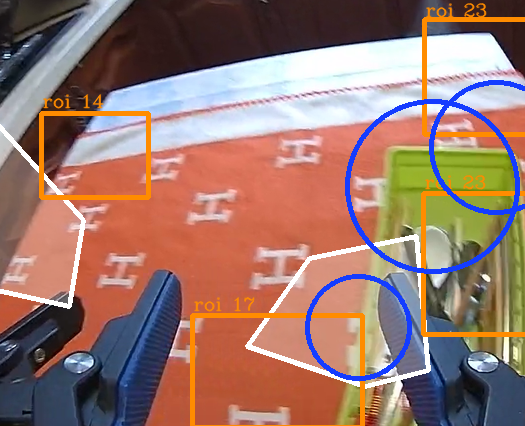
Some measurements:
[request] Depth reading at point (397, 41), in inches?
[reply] 22 inches.
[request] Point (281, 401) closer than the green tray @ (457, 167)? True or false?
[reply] True.
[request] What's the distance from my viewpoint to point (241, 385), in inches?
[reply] 12 inches.
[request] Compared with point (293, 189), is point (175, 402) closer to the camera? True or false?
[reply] True.
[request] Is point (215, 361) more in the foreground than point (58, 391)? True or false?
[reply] False.
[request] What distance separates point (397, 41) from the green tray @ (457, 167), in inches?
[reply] 12 inches.
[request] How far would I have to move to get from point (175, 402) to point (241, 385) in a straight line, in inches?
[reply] 2 inches.
